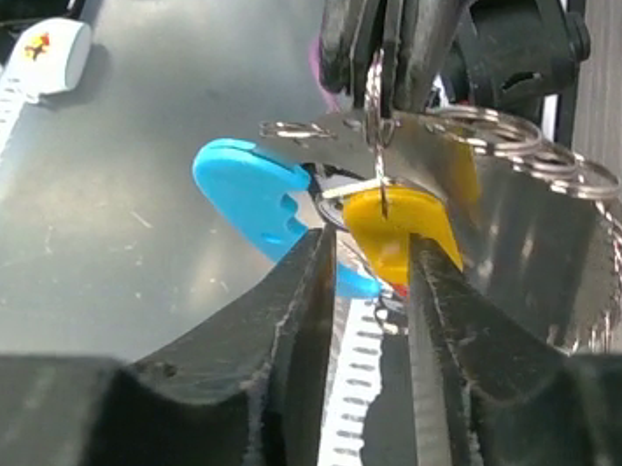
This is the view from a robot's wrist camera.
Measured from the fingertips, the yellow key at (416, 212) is 0.9 in away.
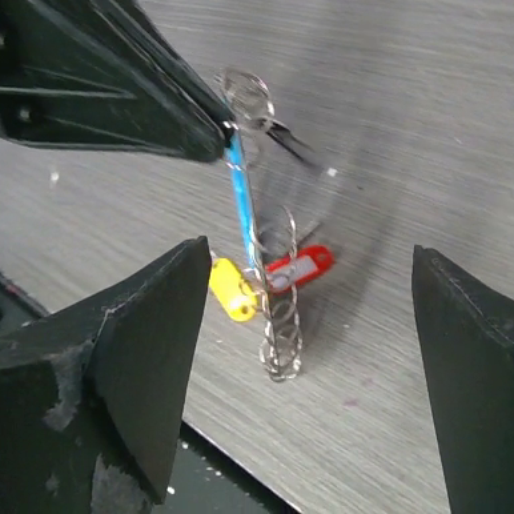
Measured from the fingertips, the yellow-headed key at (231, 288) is 8.0 in away.
